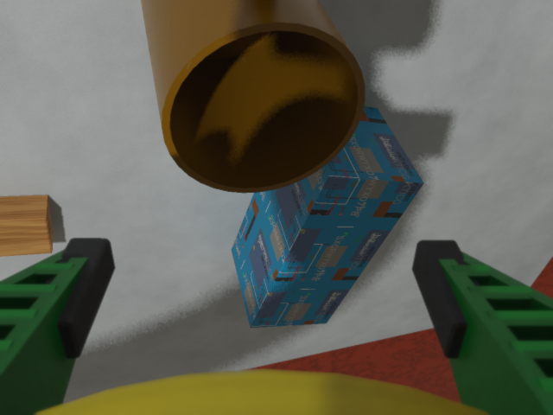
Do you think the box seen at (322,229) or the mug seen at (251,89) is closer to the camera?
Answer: mug
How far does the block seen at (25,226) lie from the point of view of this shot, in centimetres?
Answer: 33
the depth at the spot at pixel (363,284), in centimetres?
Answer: 54
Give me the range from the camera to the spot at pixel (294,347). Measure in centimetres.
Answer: 61
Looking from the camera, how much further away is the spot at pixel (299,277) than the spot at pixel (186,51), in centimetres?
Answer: 17
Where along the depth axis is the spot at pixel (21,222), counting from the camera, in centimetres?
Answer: 33
